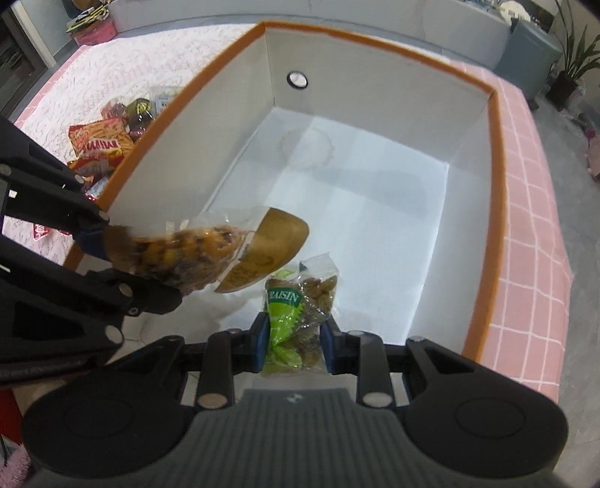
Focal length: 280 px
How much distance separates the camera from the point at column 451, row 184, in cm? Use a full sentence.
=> The point at column 451, row 184 has a depth from the camera of 23 centimeters.
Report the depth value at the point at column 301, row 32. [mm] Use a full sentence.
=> The point at column 301, row 32 sits 185 millimeters from the camera.
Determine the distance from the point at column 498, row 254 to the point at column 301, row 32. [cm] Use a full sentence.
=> The point at column 301, row 32 lies at a distance from the point at column 498, row 254 of about 22 centimeters.
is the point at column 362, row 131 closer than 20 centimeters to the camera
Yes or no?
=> No.
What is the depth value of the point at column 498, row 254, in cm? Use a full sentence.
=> The distance between the lens and the point at column 498, row 254 is 11 centimeters.
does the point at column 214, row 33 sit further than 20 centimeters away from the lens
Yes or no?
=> Yes.
